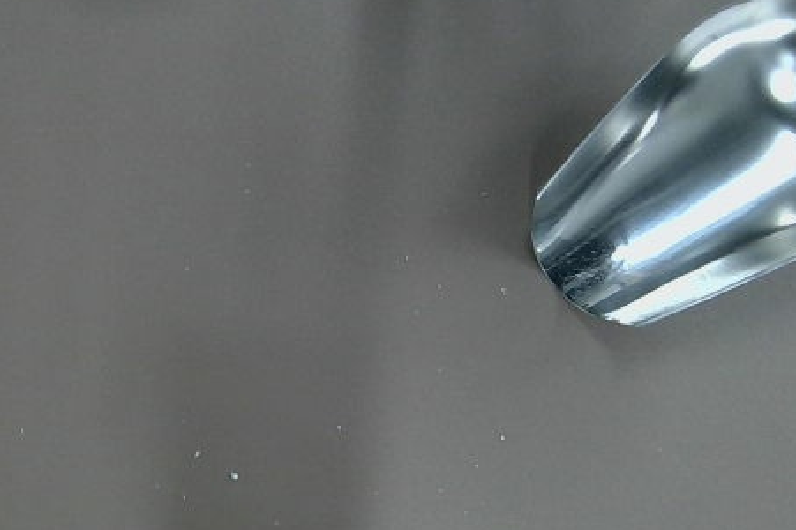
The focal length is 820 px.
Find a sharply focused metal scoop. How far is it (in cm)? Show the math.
Position in the image: (740, 158)
Edges: (669, 51), (771, 269)
Apparent size = √((771 - 669)² + (269 - 51)²) = 241 px
Actual size ≈ 9.4 cm
Depth = focal length · actual size / apparent size = 820 · 9.4 / 241 = 32.0 cm
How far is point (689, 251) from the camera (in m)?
0.323
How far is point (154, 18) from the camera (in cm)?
37.7
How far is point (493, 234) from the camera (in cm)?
35.6
